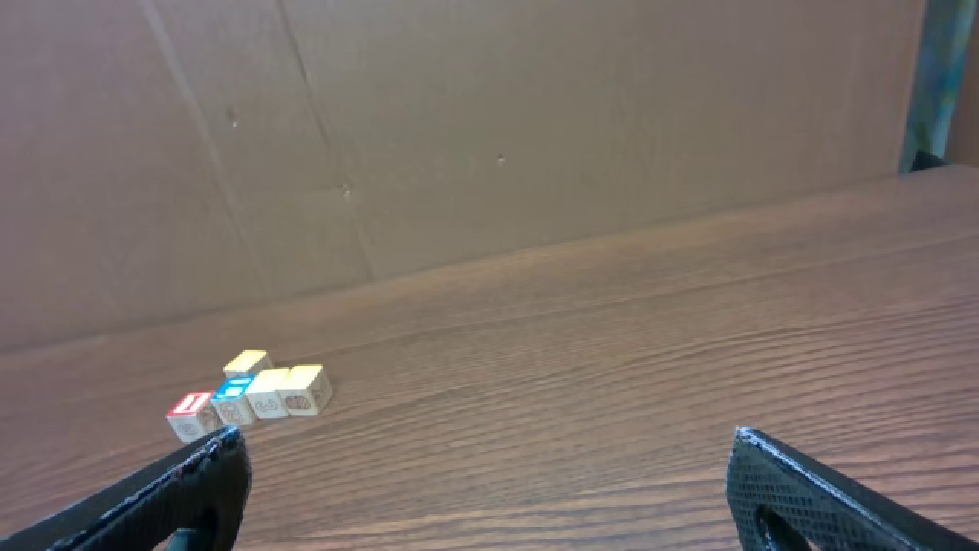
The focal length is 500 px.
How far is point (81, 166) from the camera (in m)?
0.588
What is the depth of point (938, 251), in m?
0.436
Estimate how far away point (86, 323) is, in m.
0.692
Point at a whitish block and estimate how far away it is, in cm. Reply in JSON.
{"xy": [191, 418], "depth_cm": 40.8}
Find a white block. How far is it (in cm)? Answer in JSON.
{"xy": [263, 389], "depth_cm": 41.6}
